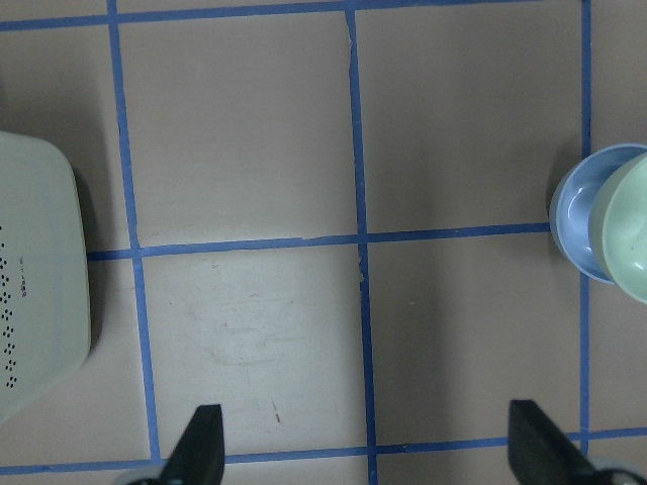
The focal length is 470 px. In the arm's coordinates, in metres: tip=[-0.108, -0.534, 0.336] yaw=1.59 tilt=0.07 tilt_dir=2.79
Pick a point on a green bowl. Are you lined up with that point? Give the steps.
Green bowl: pixel (619, 214)
Spot straight below the gripper: (333, 282)
Gap right in the image ~ 0.269 m
Gap up in the image ~ 0.064 m
Image right, in the arm's axes = (cos(yaw), sin(yaw)) = (cos(1.59), sin(1.59)) = (-0.019, 1.000)
Image up, in the arm's axes = (-sin(yaw), cos(yaw)) = (-1.000, -0.019)
Move = gap right * image right + gap up * image up = 0.269 * (-0.019, 1.000) + 0.064 * (-1.000, -0.019) = (-0.069, 0.268) m
Goal = tip + move = (-0.108, -0.534) + (-0.069, 0.268) = (-0.177, -0.266) m
Distance to move = sqrt((-0.069)**2 + 0.268**2) = 0.277 m
Lined up (within 0.02 m)? 0.277 >= 0.02, so no
